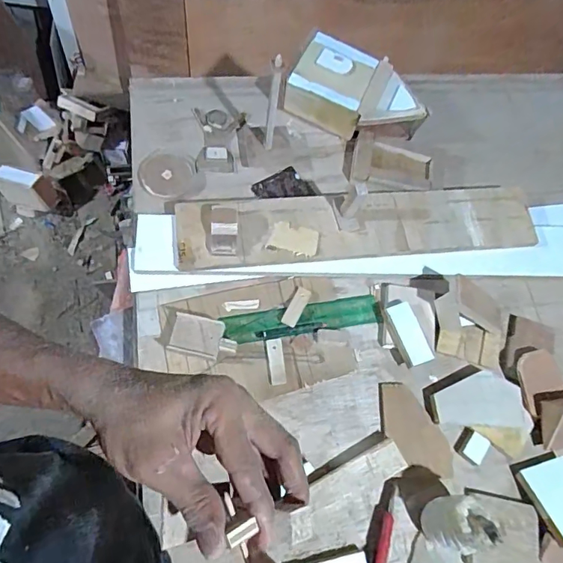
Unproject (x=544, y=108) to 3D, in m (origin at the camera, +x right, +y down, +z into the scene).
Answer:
(0.531, -0.350, 0.938)

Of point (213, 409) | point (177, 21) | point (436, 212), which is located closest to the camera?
point (213, 409)

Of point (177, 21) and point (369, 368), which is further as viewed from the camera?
point (177, 21)

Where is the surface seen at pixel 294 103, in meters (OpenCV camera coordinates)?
(0.024, -0.325, 0.849)

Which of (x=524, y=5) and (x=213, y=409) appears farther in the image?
(x=524, y=5)

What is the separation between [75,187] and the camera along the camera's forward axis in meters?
1.51

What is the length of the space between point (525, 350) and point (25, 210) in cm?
140.3

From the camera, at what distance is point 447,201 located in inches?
31.37

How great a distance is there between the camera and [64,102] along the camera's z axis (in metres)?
1.32

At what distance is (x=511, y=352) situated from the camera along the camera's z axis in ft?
2.47

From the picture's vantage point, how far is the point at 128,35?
119.7 centimetres

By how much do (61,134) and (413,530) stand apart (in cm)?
138.6

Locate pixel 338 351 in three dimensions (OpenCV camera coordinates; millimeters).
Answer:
(88, 107, 714)

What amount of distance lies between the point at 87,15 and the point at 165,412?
1.30 metres

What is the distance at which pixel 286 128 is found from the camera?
85.9cm

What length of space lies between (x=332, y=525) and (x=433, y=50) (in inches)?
53.36

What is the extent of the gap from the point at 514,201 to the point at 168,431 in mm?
743

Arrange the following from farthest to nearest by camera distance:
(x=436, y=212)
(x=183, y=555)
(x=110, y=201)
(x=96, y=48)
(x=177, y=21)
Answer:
1. (x=110, y=201)
2. (x=96, y=48)
3. (x=177, y=21)
4. (x=436, y=212)
5. (x=183, y=555)

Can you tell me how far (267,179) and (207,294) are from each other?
0.770 ft

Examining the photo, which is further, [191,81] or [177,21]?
[177,21]

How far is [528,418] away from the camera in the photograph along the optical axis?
0.69 m

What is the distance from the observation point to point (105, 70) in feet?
4.50

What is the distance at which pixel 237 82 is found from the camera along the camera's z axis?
0.89 m
